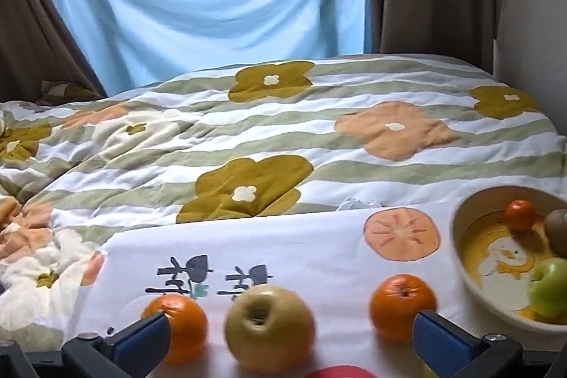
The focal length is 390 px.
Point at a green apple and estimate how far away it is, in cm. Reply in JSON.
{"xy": [270, 327], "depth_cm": 27.8}
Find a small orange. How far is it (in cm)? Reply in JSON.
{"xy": [402, 295], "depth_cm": 30.1}
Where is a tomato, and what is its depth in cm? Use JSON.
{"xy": [521, 215], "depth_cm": 37.1}
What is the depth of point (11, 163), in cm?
92.0
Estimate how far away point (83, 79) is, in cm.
145.1
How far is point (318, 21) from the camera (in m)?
1.48
